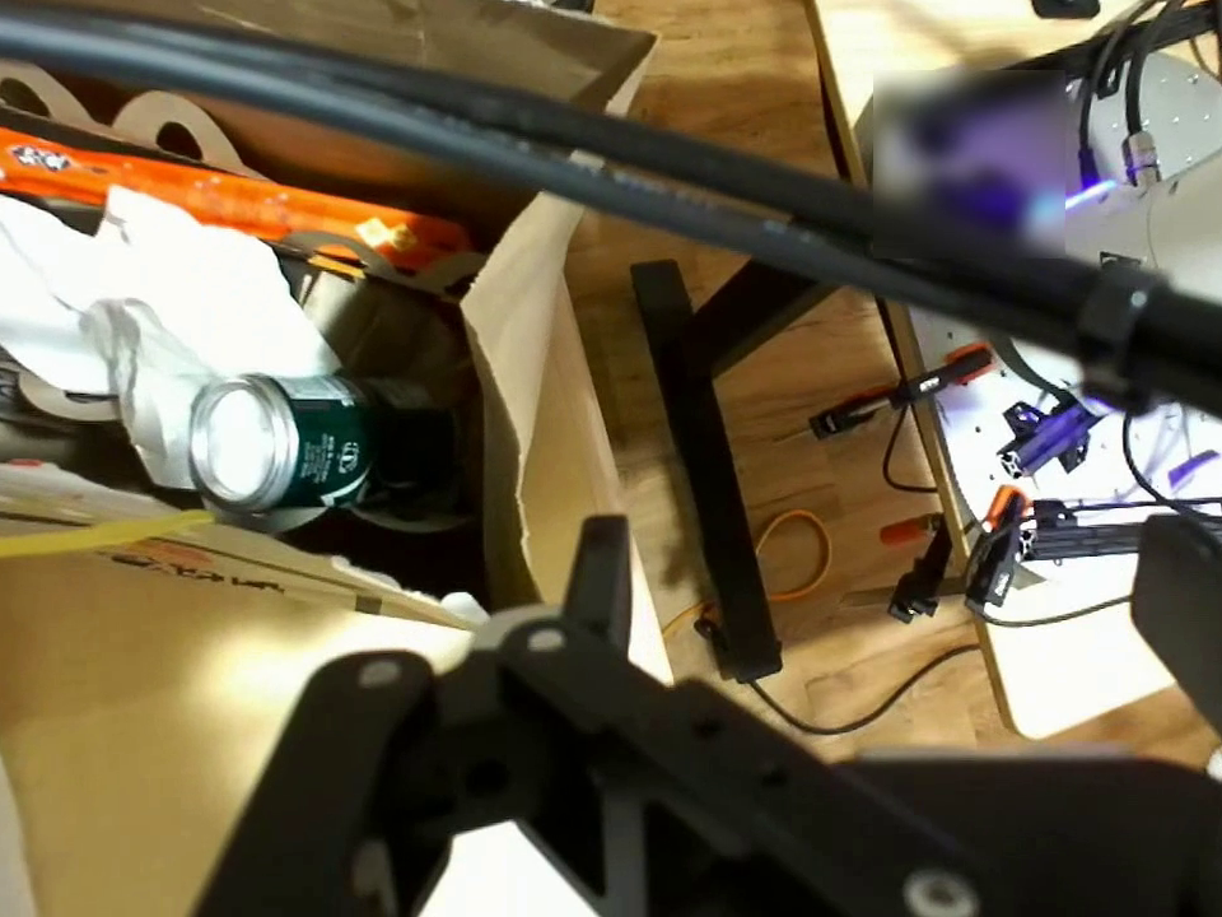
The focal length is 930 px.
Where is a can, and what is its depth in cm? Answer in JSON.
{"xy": [322, 441], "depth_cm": 37.6}
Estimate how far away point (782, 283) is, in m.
1.039
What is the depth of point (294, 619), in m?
0.584
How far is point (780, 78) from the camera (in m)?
1.709
